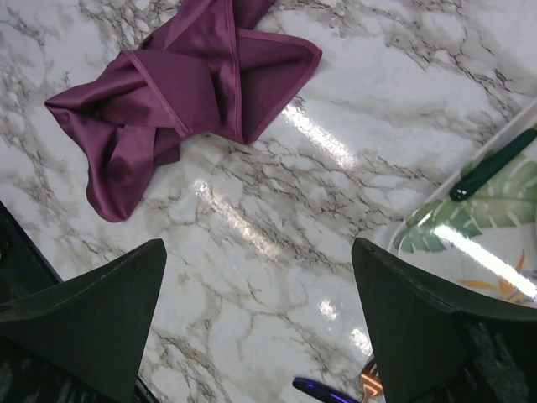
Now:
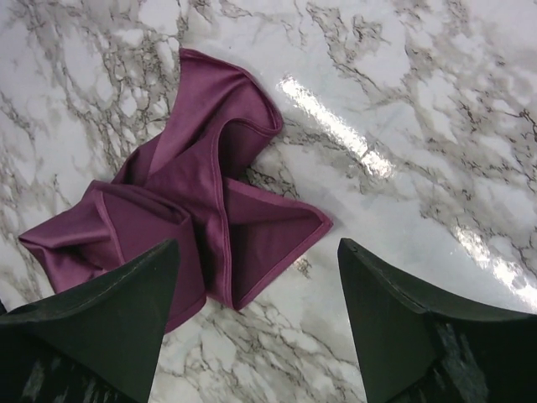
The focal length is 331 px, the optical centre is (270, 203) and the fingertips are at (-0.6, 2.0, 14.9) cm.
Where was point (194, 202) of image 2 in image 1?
[209, 54]
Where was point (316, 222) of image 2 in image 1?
[309, 59]
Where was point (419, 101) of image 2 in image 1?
out of view
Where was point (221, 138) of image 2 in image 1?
out of view
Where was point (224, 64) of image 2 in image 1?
out of view
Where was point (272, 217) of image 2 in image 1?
[274, 57]
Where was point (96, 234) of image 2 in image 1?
[127, 82]
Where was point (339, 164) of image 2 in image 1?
[323, 18]
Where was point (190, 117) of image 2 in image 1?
out of view
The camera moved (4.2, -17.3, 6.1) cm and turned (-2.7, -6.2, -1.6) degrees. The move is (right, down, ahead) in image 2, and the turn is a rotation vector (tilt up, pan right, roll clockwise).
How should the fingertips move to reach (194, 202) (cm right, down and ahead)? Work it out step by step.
In image 1: (209, 54)
Lens distortion: small
Corrected for the turn = (209, 54) rotated by (2.7, 6.2, 1.6) degrees = (249, 36)
Parallax in y = 36 - 202 = -166 px
Pixels from centre = 36 - 203 = -167 px
Depth = (focal length * move down - pixels from centre * move ahead) / parallax = (331 * (-17.3) - (-167) * 6.1) / (-166) = (-5726.3 - (-1018.7)) / (-166) = -4707.6 / (-166) = 28.4 cm
Right of the camera = (x - centre x) * depth / focal length = (194 - 270) * 28.4 / 331 = -6.5 cm
Down from the camera = (y - centre y) * depth / focal length = (202 - 203) * 28.4 / 331 = -0.1 cm
Offset = (right, down, depth) - fingertips = (-6.5, -0.1, 28.4) - (-0.6, 2.0, 14.9) = (-5.9, -2.1, 13.5) cm
Between the fingers? no
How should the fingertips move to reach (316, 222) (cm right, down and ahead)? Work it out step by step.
In image 1: (309, 59)
Lens distortion: small
Corrected for the turn = (309, 59) rotated by (2.7, 6.2, 1.6) degrees = (352, 39)
Parallax in y = 39 - 222 = -183 px
Pixels from centre = 39 - 203 = -164 px
Depth = (focal length * move down - pixels from centre * move ahead) / parallax = (331 * (-17.3) - (-164) * 6.1) / (-183) = (-5726.3 - (-1000.4)) / (-183) = -4725.9 / (-183) = 25.8 cm
Right of the camera = (x - centre x) * depth / focal length = (316 - 270) * 25.8 / 331 = 3.6 cm
Down from the camera = (y - centre y) * depth / focal length = (222 - 203) * 25.8 / 331 = 1.5 cm
Offset = (right, down, depth) - fingertips = (3.6, 1.5, 25.8) - (-0.6, 2.0, 14.9) = (4.2, -0.5, 10.9) cm
Between the fingers? no
